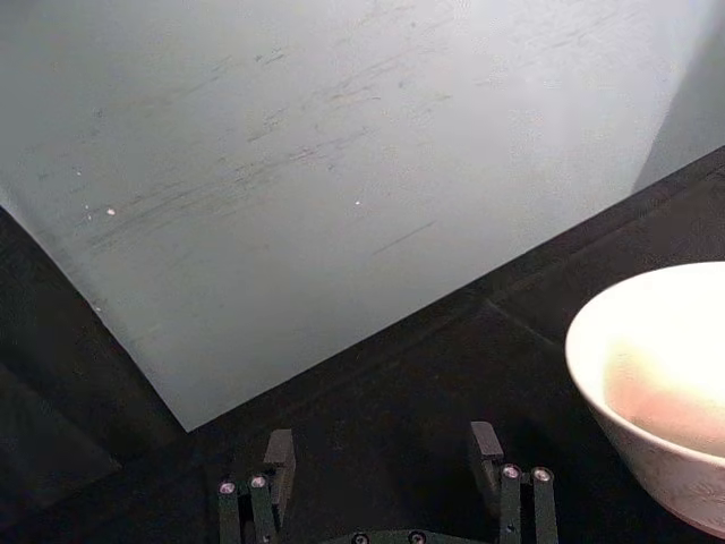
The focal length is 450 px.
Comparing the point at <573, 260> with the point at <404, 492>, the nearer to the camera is the point at <404, 492>.
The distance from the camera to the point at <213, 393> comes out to 70.9 centimetres.
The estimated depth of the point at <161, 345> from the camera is 66.1 centimetres.
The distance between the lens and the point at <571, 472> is 25.0 centimetres.
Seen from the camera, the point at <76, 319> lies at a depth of 55.7 centimetres.
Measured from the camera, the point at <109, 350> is 58.7 centimetres away.
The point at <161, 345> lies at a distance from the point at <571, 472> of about 58.7 centimetres.
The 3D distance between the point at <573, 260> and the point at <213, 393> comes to 56.5 centimetres.
